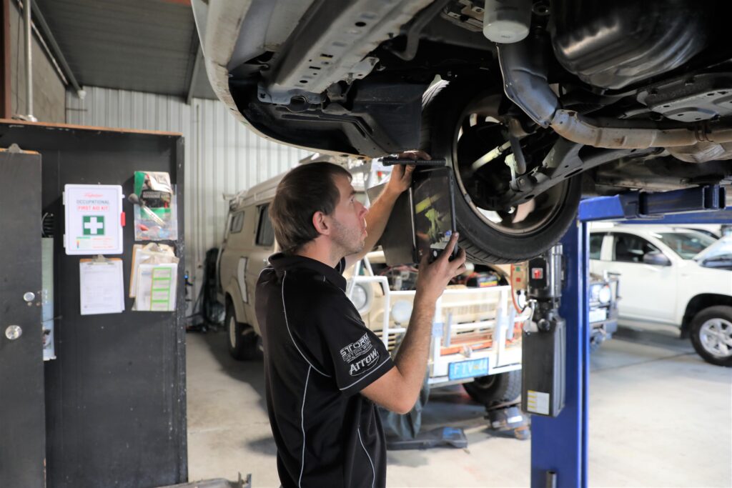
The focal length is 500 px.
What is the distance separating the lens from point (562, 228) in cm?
201

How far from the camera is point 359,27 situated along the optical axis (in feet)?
2.92

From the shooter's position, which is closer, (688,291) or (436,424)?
(436,424)

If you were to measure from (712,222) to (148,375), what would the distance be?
9.88 ft

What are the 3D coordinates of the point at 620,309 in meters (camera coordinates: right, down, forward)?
(3.46, 0.89, 6.78)

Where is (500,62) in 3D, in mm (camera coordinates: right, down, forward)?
(305, -411, 1130)

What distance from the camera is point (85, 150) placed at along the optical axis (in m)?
2.63

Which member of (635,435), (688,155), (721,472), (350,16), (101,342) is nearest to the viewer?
(350,16)

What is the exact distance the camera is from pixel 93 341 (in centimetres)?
268

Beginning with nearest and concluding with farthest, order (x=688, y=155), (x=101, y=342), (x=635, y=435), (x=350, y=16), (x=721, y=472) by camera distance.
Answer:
(x=350, y=16)
(x=688, y=155)
(x=101, y=342)
(x=721, y=472)
(x=635, y=435)

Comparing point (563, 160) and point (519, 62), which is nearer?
point (519, 62)

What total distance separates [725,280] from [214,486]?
230 inches

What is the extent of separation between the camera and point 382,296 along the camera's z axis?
11.5 ft

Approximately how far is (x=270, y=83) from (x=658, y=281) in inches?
259

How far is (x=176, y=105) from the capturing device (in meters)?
8.95

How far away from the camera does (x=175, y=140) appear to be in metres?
2.78

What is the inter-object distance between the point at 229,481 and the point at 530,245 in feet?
7.31

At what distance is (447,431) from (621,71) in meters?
3.23

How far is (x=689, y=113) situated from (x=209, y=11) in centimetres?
104

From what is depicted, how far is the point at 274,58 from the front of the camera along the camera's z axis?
1.16 meters

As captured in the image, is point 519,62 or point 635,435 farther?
point 635,435

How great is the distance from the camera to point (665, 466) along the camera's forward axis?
11.0ft

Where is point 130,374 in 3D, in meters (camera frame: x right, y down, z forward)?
(-1.29, 0.72, 2.74)
